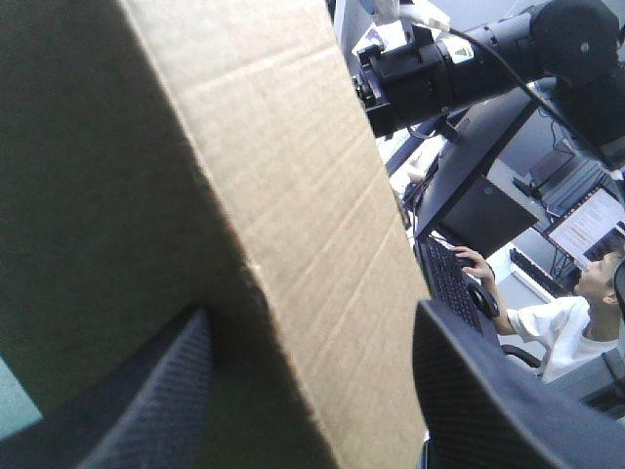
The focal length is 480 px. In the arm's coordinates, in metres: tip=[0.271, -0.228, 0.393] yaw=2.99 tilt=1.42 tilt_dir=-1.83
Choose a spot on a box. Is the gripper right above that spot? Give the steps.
Box: at (191, 161)
Going straight down, the gripper lands at: (304, 348)
Error right in the picture ≈ -0.047 m
Error up in the picture ≈ 0.009 m
Picture right, in the arm's axes = (cos(yaw), sin(yaw)) = (cos(2.99), sin(2.99)) = (-0.989, 0.151)
Picture up, in the arm's axes = (-sin(yaw), cos(yaw)) = (-0.151, -0.989)
Move = error right * picture right + error up * picture up = -0.047 * (-0.989, 0.151) + 0.009 * (-0.151, -0.989) = (0.045, -0.016) m
New position = tip + move = (0.271, -0.228) + (0.045, -0.016) = (0.316, -0.244) m
Length of the move = sqrt(0.045^2 + (-0.016)^2) = 0.048 m
Lined up (within 0.02 m)? 0.048 >= 0.02, so no
